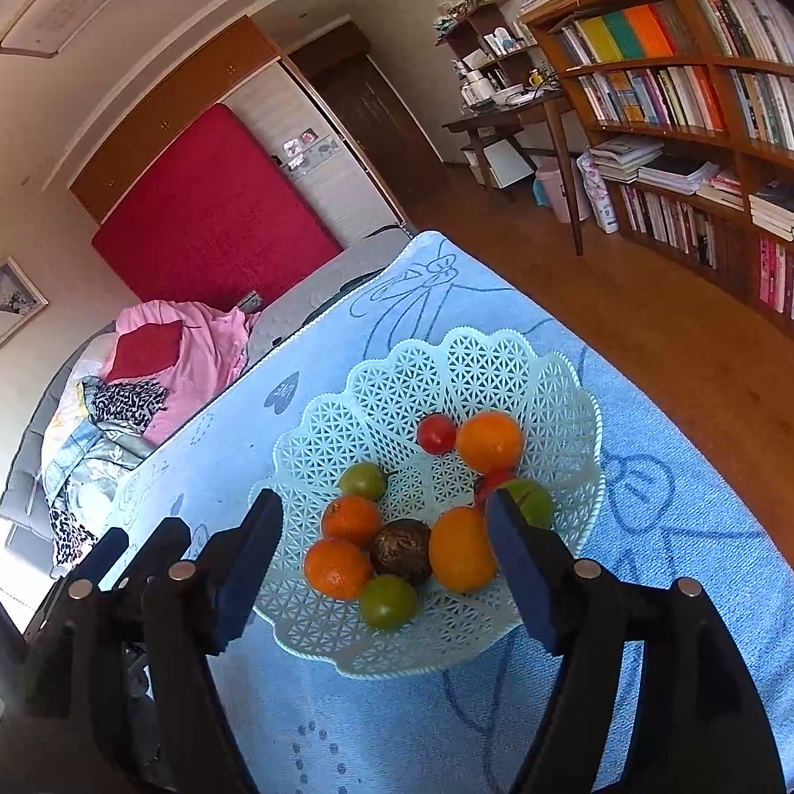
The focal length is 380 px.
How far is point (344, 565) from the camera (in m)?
0.184
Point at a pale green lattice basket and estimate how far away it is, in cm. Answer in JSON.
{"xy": [508, 367], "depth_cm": 22.7}
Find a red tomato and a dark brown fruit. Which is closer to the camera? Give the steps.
Red tomato: pixel (436, 432), depth ≈ 24.6 cm
Dark brown fruit: pixel (401, 550), depth ≈ 19.0 cm
Depths: 19.0 < 24.6
Answer: dark brown fruit
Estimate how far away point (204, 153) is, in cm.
232.5
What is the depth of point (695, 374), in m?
0.821
